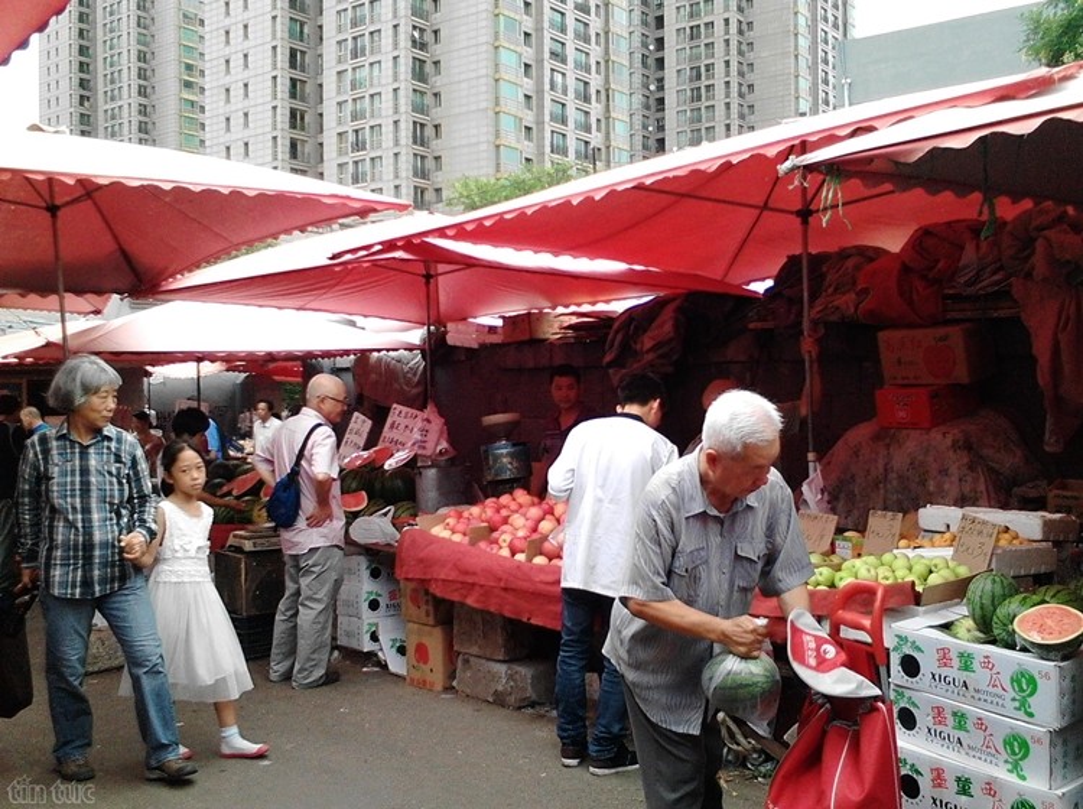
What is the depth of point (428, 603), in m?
6.047
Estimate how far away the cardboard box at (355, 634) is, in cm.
666.8
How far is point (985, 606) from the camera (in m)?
3.395
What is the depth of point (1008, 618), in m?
3.244
